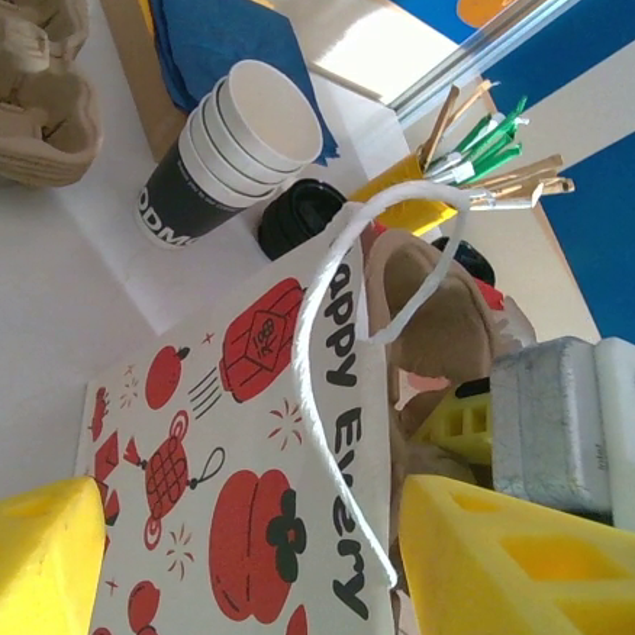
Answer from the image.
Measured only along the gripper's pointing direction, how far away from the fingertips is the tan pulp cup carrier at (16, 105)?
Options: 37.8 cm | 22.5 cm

37.8 cm

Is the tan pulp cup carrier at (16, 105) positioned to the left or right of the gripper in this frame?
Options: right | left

left

